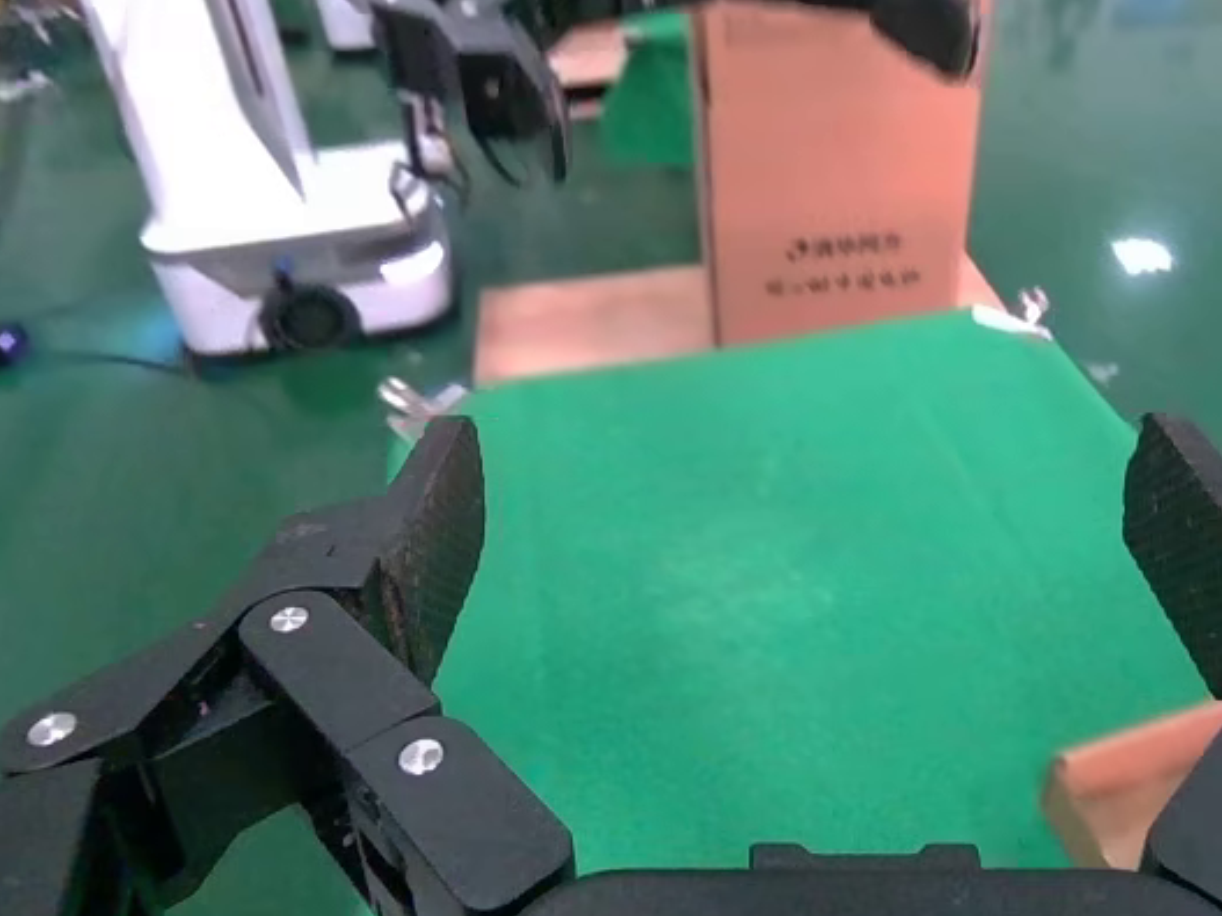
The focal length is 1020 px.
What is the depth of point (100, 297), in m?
2.038
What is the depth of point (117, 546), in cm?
149.3
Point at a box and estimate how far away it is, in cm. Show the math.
Location: (838, 128)
Endpoints: (699, 172), (972, 172)
Size in the image = 972 - 699 = 273 px
Actual size: about 34.0 cm
Distance from the camera = focal length * actual size / size in the image = 1020 * 34.0 / 273 = 127.0 cm
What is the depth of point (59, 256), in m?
2.178
